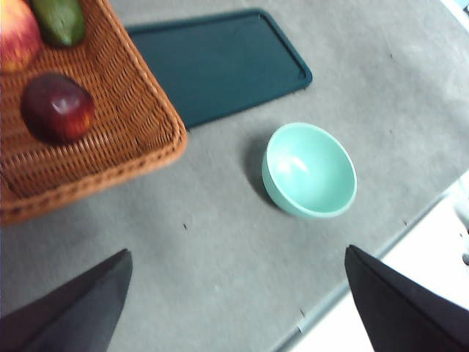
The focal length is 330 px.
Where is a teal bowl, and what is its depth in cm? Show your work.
Location: (309, 170)
Edge pixels: (261, 170), (355, 170)
Apparent size = 355 − 261 = 94 px
Physical size ≈ 12.0 cm
Depth = focal length × physical size / apparent size = 330 × 12.0 / 94 = 42.1 cm
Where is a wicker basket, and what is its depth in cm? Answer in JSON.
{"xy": [116, 125], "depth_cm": 37.5}
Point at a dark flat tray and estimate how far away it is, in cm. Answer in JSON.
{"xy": [220, 61], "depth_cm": 48.2}
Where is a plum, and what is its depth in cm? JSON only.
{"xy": [57, 107], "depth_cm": 29.4}
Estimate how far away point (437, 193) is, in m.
0.534
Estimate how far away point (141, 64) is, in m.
0.355
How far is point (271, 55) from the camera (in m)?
0.528
